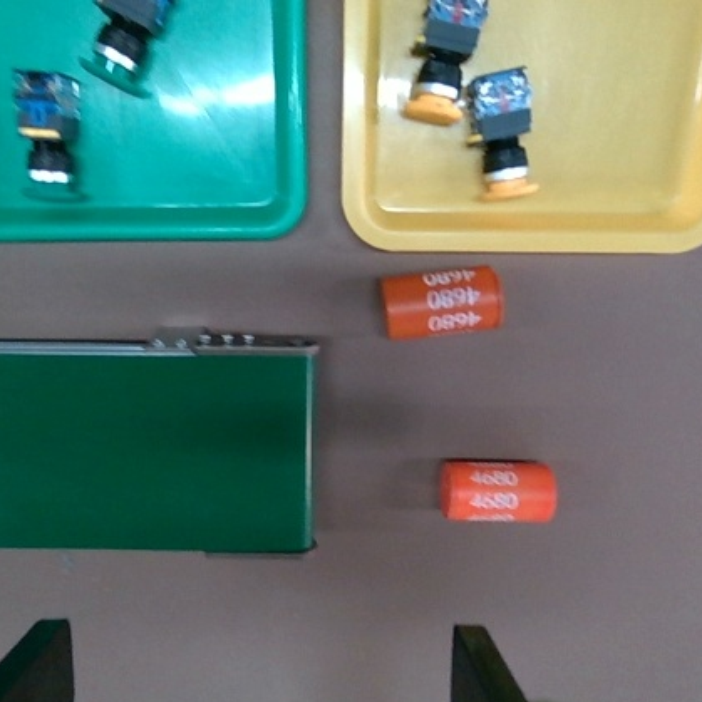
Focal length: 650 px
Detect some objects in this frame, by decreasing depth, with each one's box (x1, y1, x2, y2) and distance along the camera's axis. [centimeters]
- orange cylinder: [441, 461, 558, 523]; 49.7 cm
- orange cylinder: [380, 266, 504, 340]; 44.8 cm
- small blue black motor: [13, 70, 80, 189]; 41.0 cm

